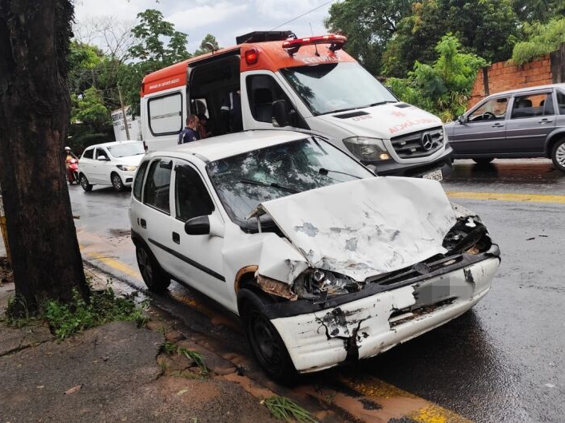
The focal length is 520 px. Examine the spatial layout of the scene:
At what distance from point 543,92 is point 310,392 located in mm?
8164

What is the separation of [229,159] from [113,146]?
13.5 m

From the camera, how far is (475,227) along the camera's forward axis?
404 cm

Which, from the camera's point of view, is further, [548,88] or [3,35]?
[548,88]

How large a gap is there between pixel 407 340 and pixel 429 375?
30cm

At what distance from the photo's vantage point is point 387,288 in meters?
3.22

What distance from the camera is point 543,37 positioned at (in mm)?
17619

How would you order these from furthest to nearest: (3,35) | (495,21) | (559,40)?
(495,21) → (559,40) → (3,35)

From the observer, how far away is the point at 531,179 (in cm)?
905

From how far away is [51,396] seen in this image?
3546 mm

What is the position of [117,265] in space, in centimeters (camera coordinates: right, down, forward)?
(-233, 76, 736)

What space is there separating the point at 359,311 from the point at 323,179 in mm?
1612

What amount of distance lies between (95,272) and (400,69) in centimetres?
2546

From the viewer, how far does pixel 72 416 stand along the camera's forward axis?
3266 millimetres

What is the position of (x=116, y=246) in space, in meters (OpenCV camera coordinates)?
(-2.75, 0.57, 8.65)

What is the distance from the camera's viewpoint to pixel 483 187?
29.6 ft

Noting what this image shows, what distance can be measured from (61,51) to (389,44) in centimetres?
3000

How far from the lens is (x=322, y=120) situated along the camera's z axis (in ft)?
23.9

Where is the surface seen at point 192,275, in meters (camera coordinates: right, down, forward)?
(-0.79, 0.57, 4.59)

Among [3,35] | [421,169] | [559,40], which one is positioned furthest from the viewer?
[559,40]

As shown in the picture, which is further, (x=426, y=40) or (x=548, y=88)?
(x=426, y=40)

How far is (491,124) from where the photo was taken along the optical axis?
10.2 metres

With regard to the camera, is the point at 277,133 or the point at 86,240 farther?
the point at 86,240
